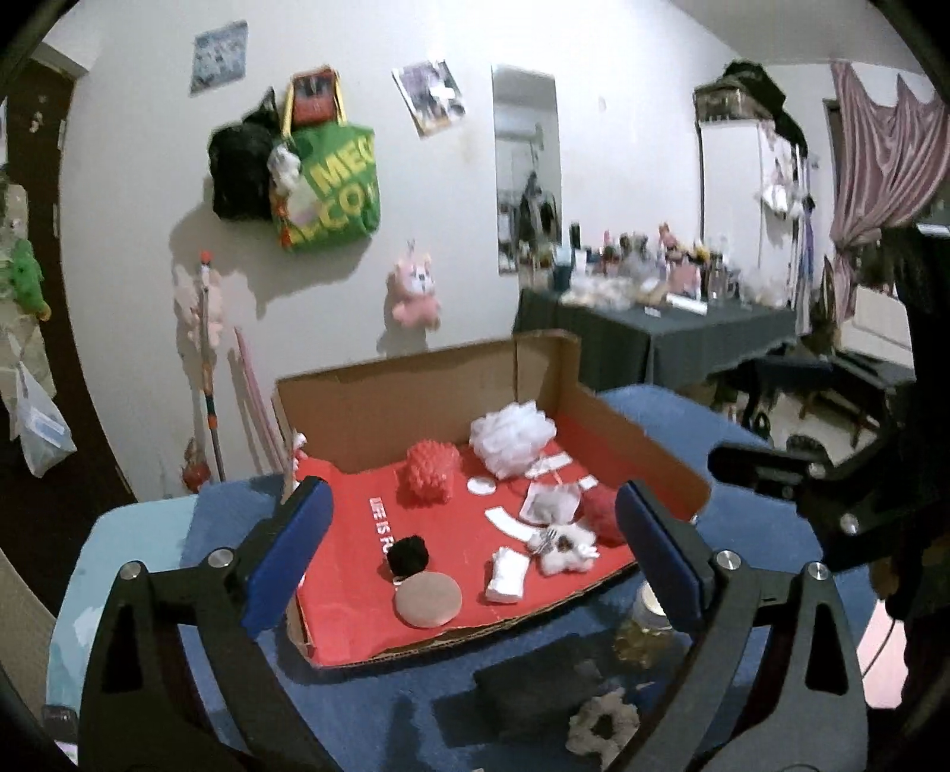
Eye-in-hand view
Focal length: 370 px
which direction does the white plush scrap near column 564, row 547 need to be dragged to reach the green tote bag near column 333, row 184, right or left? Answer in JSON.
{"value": "left"}
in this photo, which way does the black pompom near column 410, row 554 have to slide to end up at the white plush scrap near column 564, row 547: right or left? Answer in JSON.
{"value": "right"}
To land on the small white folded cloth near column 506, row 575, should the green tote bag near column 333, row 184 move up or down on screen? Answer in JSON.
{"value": "down"}
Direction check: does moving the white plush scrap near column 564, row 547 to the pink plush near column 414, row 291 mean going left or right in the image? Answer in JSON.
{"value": "left"}
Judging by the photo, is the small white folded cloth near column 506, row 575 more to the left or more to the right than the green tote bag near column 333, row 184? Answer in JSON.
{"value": "right"}
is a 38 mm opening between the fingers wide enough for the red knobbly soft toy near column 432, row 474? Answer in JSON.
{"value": false}
